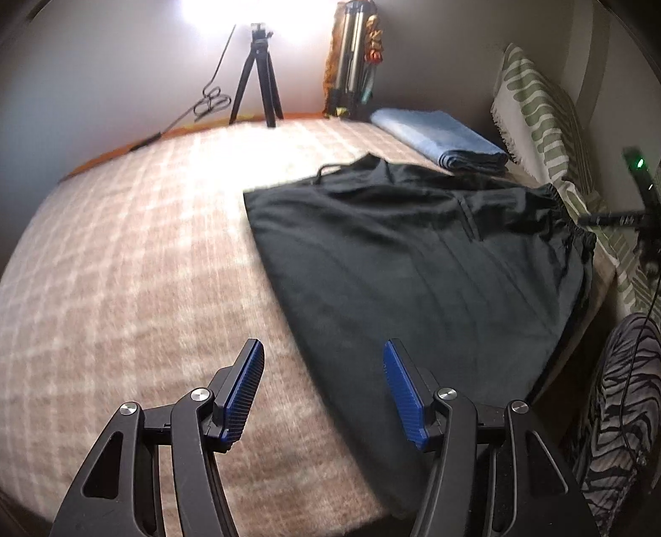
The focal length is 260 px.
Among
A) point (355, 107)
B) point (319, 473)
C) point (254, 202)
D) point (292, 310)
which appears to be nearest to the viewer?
point (319, 473)

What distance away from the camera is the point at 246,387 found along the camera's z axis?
0.09 m

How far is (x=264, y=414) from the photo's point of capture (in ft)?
0.36

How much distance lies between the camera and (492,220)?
0.24 metres

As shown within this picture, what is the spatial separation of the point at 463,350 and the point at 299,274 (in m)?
0.11

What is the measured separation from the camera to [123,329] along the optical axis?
0.13 m

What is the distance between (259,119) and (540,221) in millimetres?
501

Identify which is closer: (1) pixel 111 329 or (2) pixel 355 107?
(1) pixel 111 329

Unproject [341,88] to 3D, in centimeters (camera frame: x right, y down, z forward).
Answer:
(2.4, -37.8, 44.9)

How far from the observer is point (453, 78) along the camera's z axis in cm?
51.5

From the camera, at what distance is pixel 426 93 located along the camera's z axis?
540mm

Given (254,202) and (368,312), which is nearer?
(368,312)

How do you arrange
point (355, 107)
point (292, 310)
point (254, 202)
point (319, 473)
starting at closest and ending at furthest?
1. point (319, 473)
2. point (292, 310)
3. point (254, 202)
4. point (355, 107)

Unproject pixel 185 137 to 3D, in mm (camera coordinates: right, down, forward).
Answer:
(-248, -231, 358)

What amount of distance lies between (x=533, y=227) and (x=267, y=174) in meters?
0.32

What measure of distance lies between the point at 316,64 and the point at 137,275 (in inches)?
20.11

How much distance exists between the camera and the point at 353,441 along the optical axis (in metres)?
0.10

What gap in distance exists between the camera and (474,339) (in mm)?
143

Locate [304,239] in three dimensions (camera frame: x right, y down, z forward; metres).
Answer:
(-0.018, -0.020, 0.179)

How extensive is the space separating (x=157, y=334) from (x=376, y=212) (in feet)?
0.61

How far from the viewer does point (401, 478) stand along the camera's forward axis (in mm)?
89

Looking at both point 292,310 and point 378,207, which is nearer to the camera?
point 292,310

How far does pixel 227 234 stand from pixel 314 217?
7.0 centimetres
